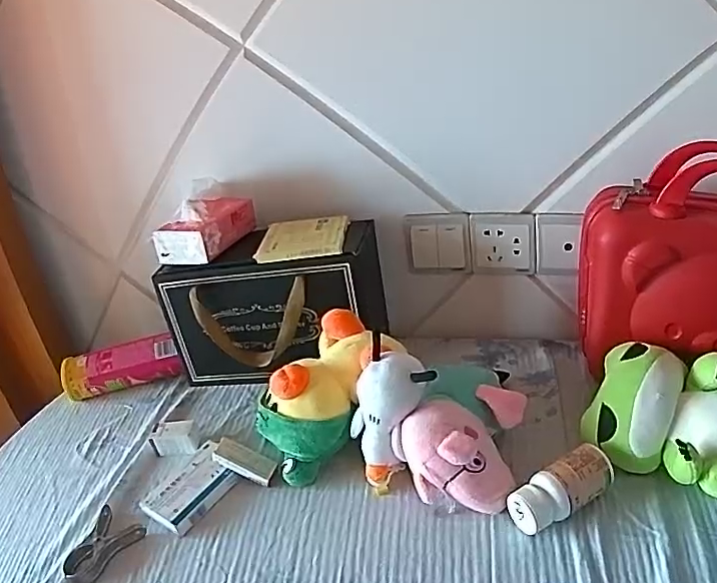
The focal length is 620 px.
[request] The spot at pixel (554, 146) — depth?
Options: 1463 millimeters | 716 millimeters | 171 millimeters | 350 millimeters
[reply] 716 millimeters
[request] Tell me which of the spot at pixel (95, 73) and the pink pig toy at (456, 455) is more distant from the lens.
Options: the spot at pixel (95, 73) | the pink pig toy at (456, 455)
[reply] the spot at pixel (95, 73)
[request] distance from camera to the spot at pixel (138, 324)?
Options: 1019 millimeters | 2267 millimeters | 1520 millimeters
[reply] 1019 millimeters
[request] Is the spot at pixel (408, 519) further back in the scene than the spot at pixel (486, 284)?
Options: No | Yes
[reply] No
[request] Depth estimate for the spot at pixel (511, 114), please.
Options: 712 millimeters | 432 millimeters | 262 millimeters | 1174 millimeters
[reply] 712 millimeters
